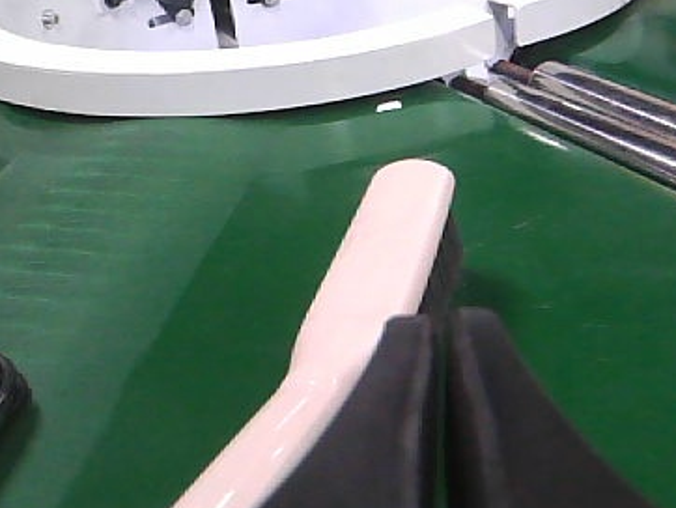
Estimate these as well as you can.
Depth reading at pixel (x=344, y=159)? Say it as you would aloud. Fifty-five centimetres
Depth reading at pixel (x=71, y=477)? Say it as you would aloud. Thirty-six centimetres
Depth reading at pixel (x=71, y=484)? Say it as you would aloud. Thirty-six centimetres
